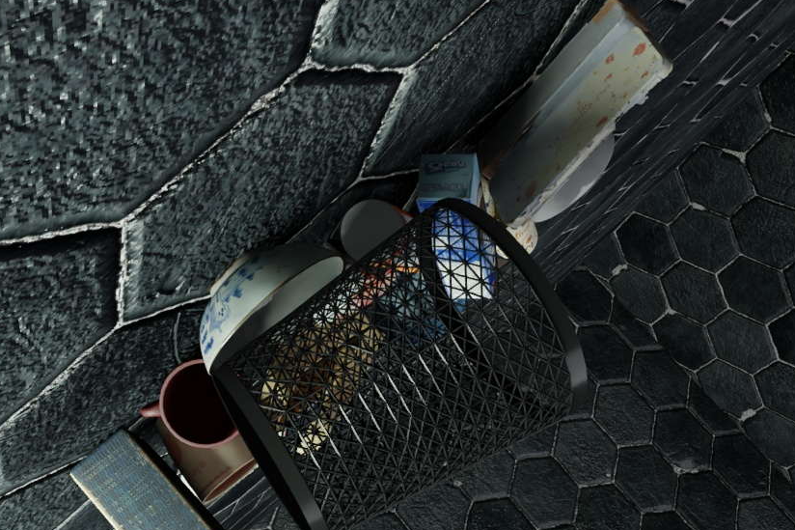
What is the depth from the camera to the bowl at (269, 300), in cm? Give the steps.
Opposite edges: (201, 354), (338, 254)
Real size parallel to the image plane ≈ 14.5 cm
Apparent size = sqrt((338 - 201)^2 + (354 - 254)^2) = 170 px
Focal length ≈ 890 px
Depth = focal length * real size / apparent size = 890 * 14.5 / 170 = 75.9 cm
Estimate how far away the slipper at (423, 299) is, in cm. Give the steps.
Opposite edges: (371, 285), (493, 285)
Real size parallel to the image plane ≈ 17.3 cm
Apparent size = 493 - 371 = 122 px
Depth = focal length * real size / apparent size = 890 * 17.3 / 122 = 126.2 cm
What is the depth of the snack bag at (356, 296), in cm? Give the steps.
Opposite edges: (318, 324), (392, 260)
Real size parallel to the image plane ≈ 11.4 cm
Apparent size = sqrt((392 - 318)^2 + (324 - 260)^2) = 98 px
Depth = focal length * real size / apparent size = 890 * 11.4 / 98 = 103.5 cm
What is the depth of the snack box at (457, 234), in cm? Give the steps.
Opposite edges: (436, 154), (464, 304)
Real size parallel to the image plane ≈ 16.2 cm
Apparent size = sqrt((464 - 436)^2 + (304 - 154)^2) = 153 px
Depth = focal length * real size / apparent size = 890 * 16.2 / 153 = 94.2 cm
